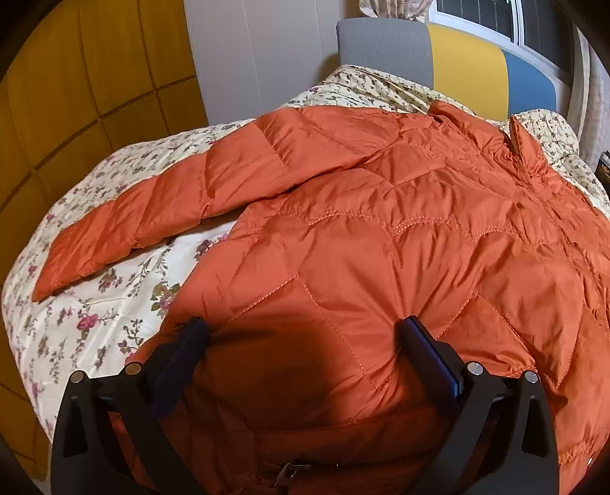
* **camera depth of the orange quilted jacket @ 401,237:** 4.7 inches.
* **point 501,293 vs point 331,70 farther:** Point 331,70.
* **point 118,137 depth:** 29.7 inches.
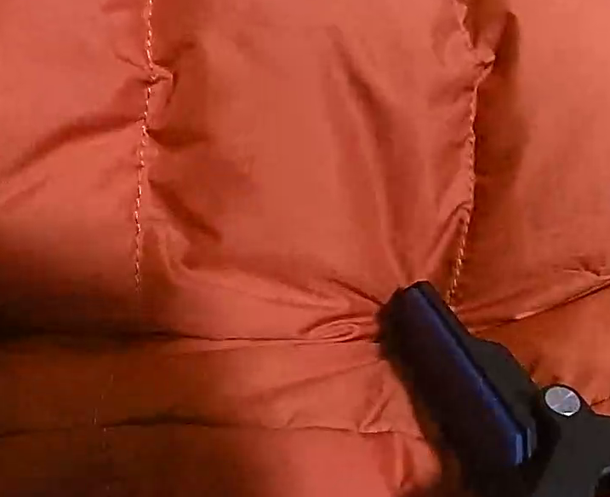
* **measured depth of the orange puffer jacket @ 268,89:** 4.0 inches.
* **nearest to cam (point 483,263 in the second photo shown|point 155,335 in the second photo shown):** Point 155,335 in the second photo shown.
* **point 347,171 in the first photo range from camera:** 6.7 inches.
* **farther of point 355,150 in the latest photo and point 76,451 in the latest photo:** Point 355,150 in the latest photo.
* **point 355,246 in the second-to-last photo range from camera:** 4.7 inches.
